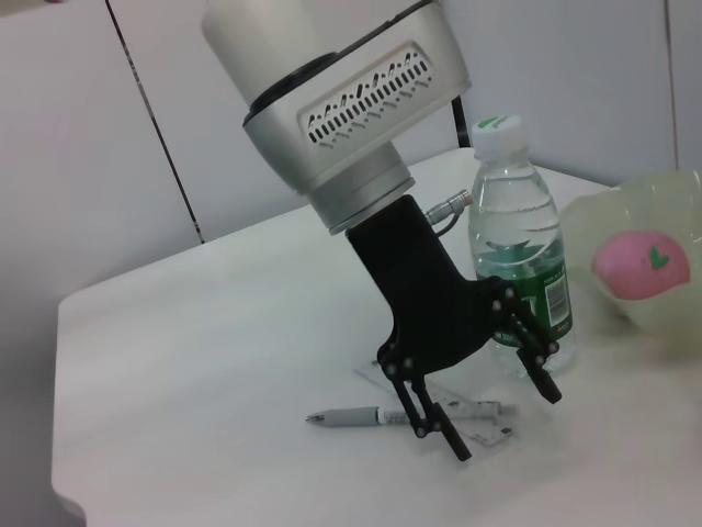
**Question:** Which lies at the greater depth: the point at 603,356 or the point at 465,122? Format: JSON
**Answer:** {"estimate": "point at 465,122"}

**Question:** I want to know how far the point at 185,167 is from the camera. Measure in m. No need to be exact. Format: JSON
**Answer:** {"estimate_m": 0.89}

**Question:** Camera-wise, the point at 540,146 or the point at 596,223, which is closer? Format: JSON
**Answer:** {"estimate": "point at 596,223"}

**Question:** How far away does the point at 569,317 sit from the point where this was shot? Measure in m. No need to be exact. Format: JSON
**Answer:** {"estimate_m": 0.46}

